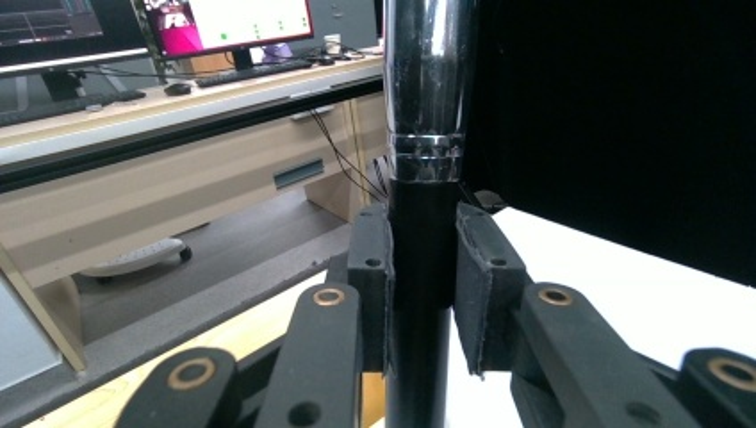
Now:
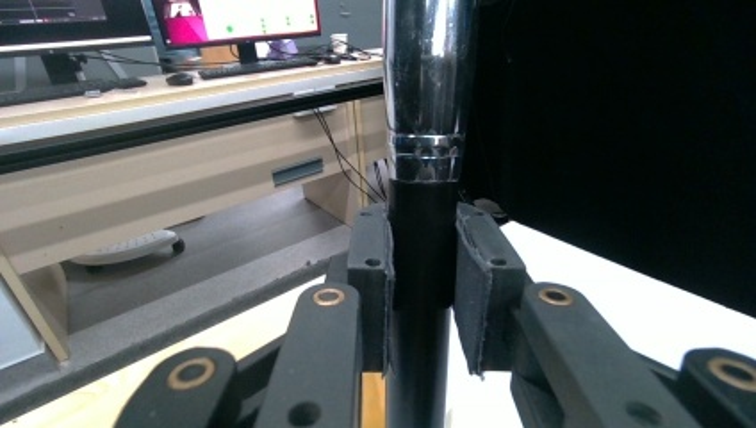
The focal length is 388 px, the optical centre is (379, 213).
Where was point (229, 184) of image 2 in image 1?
[231, 189]
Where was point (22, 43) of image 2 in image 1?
[22, 63]
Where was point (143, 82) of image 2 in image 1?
[142, 94]
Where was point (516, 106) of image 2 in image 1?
[511, 95]
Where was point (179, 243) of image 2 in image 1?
[186, 250]
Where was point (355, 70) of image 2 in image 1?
[350, 70]
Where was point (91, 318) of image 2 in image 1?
[105, 328]
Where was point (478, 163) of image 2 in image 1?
[477, 154]
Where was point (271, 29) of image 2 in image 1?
[265, 34]
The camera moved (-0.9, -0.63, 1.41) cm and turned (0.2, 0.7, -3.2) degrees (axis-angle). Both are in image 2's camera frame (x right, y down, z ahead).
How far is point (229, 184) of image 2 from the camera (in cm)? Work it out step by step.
Match in image 1: (231, 189)
Lens distortion: small
With the camera's turn undone = (231, 189) rotated by (-0.2, -0.7, 3.2) degrees = (227, 182)
Parallax in x = 227 − 229 = -2 px, too small to triangulate
Depth ≈ 135.5 cm
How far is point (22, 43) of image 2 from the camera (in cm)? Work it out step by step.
Match in image 1: (22, 63)
Lens distortion: small
With the camera's turn undone = (22, 63) rotated by (-0.2, -0.7, 3.2) degrees = (23, 43)
Parallax in x = 23 − 22 = 1 px, too small to triangulate
Depth ≈ 119.8 cm
